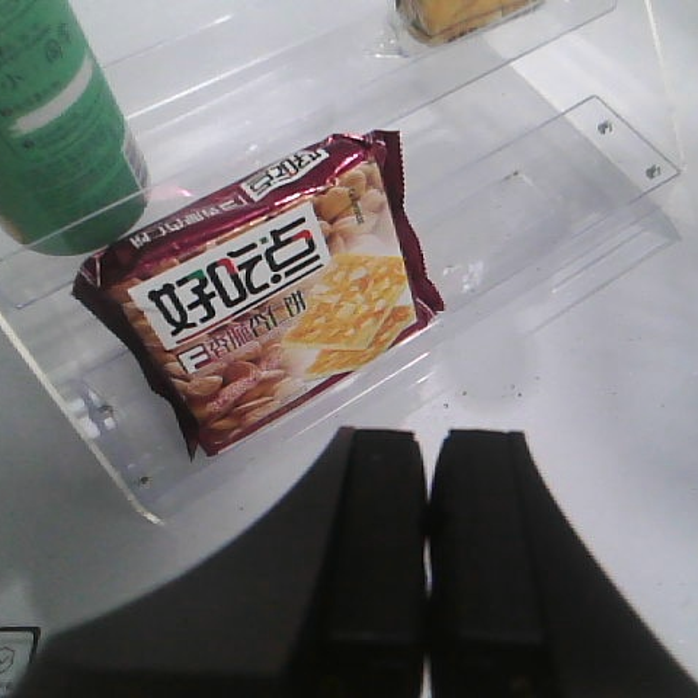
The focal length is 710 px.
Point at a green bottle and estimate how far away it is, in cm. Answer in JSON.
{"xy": [55, 163], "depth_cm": 26.2}
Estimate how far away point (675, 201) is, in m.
0.460
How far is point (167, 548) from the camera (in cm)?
34.8
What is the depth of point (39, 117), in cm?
24.5
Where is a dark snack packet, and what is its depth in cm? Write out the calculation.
Location: (284, 279)
Opposite edges: (140, 362), (403, 209)
Span in the image = √((403 - 140)² + (362 - 209)²) = 304 px
True span ≈ 13.3 cm
Depth = focal length · true span / span in the image = 710 · 13.3 / 304 = 31.1 cm
